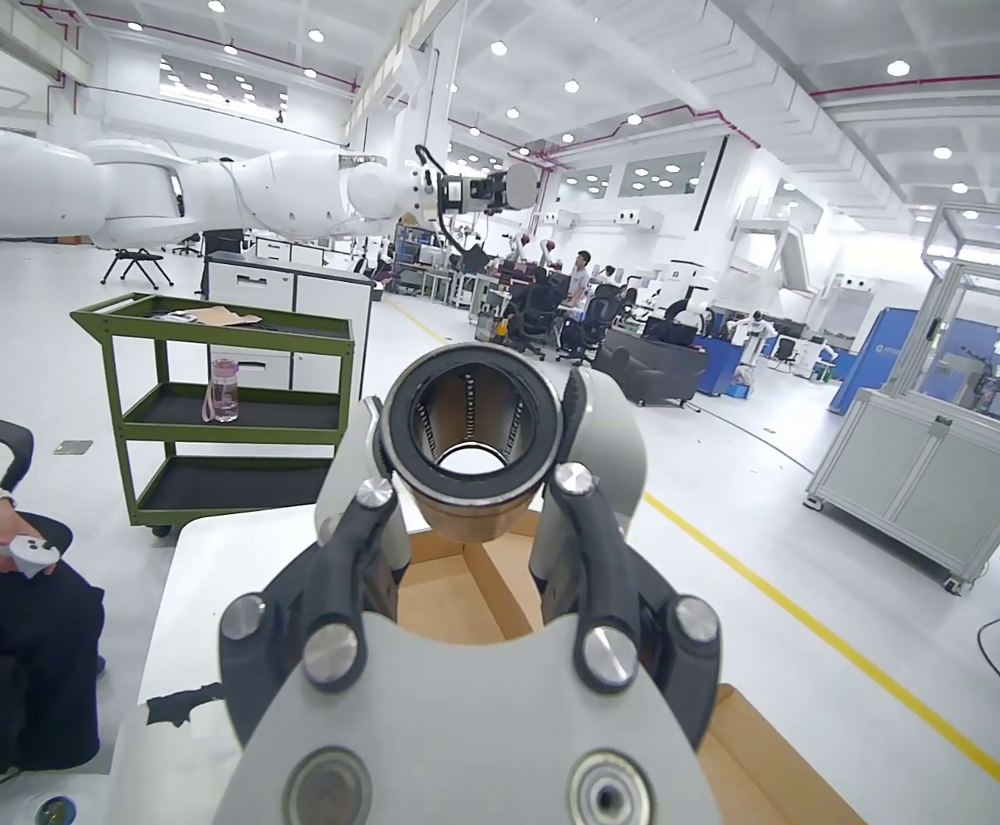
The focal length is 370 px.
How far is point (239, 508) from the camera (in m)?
1.260
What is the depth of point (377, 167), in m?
0.503
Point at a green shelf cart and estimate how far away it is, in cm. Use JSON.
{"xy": [189, 488], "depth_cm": 130.2}
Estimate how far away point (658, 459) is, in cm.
229.9
